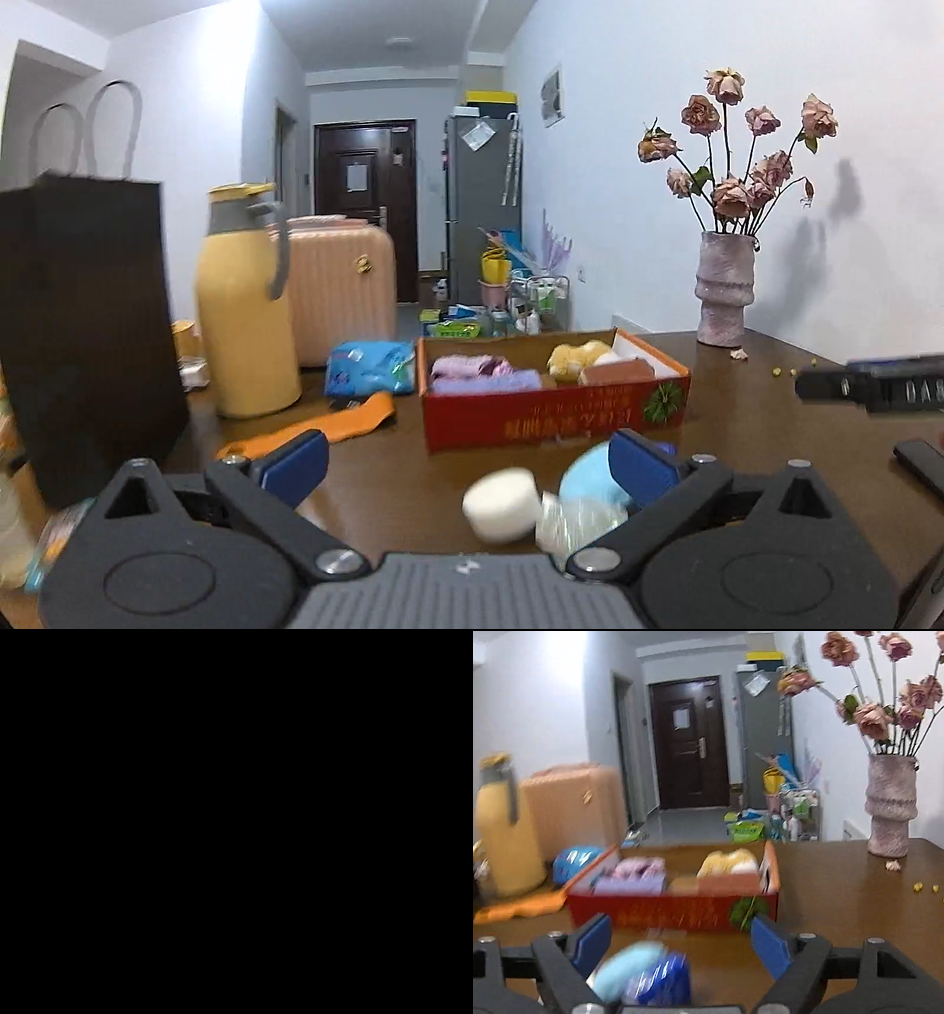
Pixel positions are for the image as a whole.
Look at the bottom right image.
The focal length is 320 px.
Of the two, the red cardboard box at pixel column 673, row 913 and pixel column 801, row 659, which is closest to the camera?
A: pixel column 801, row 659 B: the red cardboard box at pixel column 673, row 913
B
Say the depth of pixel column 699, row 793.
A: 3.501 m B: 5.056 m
B
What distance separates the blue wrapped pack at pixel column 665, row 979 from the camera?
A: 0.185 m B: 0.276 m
B
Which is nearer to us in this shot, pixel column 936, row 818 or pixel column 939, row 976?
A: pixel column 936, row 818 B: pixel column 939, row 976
B
